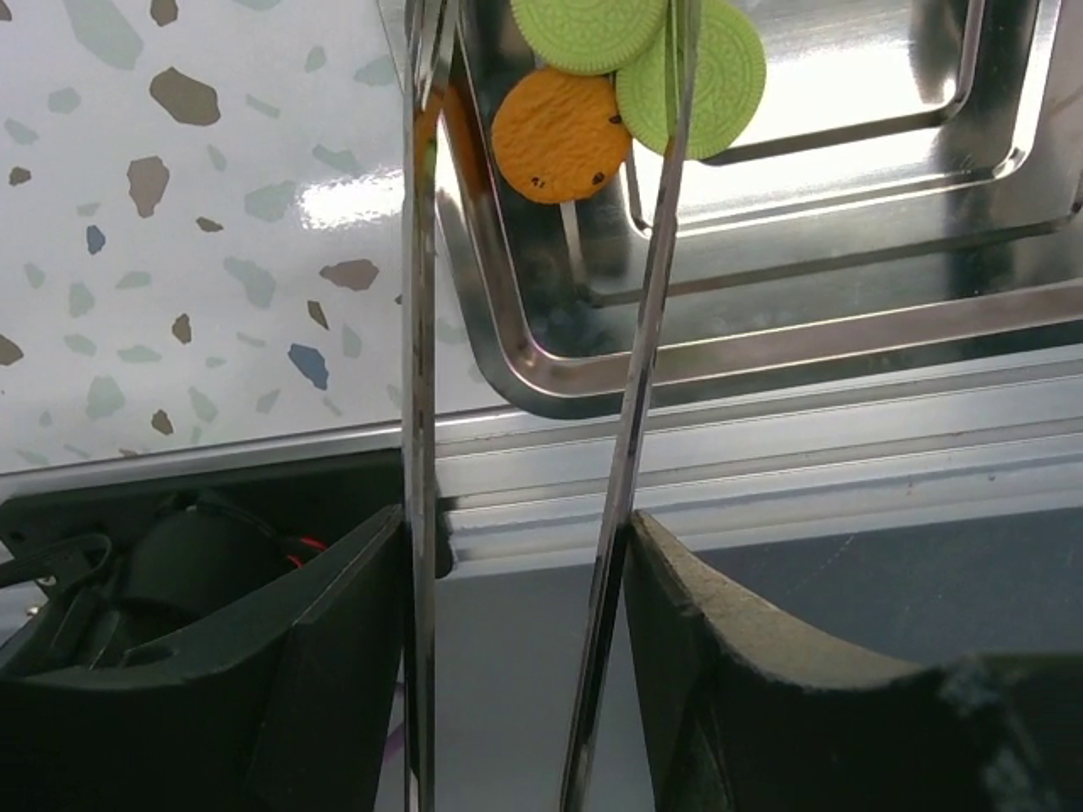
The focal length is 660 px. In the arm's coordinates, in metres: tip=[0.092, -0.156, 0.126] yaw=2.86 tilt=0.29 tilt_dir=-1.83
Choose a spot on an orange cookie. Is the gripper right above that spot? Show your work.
Orange cookie: pixel (559, 136)
Spot straight below the gripper: (529, 313)
Gap right in the image ≈ 0.011 m
Gap up in the image ≈ 0.064 m
Image right, in the arm's axes = (cos(yaw), sin(yaw)) = (cos(2.86), sin(2.86)) = (-0.961, 0.278)
Image up, in the arm's axes = (-sin(yaw), cos(yaw)) = (-0.278, -0.961)
Move = gap right × image right + gap up × image up = 0.011 × (-0.961, 0.278) + 0.064 × (-0.278, -0.961) = (-0.028, -0.058) m
New position = tip + move = (0.092, -0.156) + (-0.028, -0.058) = (0.064, -0.214) m
Length of the move = √((-0.028)² + (-0.058)²) = 0.064 m
Lined up (within 0.02 m)? 0.064 ≥ 0.02, so no
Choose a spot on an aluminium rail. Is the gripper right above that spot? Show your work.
Aluminium rail: pixel (762, 457)
Spot straight below the gripper: (529, 313)
Gap right in the image ≈ 0.100 m
Gap up in the image ≈ -0.066 m
Image right, in the arm's axes = (cos(yaw), sin(yaw)) = (cos(2.86), sin(2.86)) = (-0.961, 0.278)
Image up, in the arm's axes = (-sin(yaw), cos(yaw)) = (-0.278, -0.961)
Move = gap right × image right + gap up × image up = 0.100 × (-0.961, 0.278) + (-0.066) × (-0.278, -0.961) = (-0.078, 0.091) m
New position = tip + move = (0.092, -0.156) + (-0.078, 0.091) = (0.014, -0.065) m
Length of the move = √((-0.078)² + 0.091²) = 0.120 m
Lined up (within 0.02 m)? 0.120 ≥ 0.02, so no
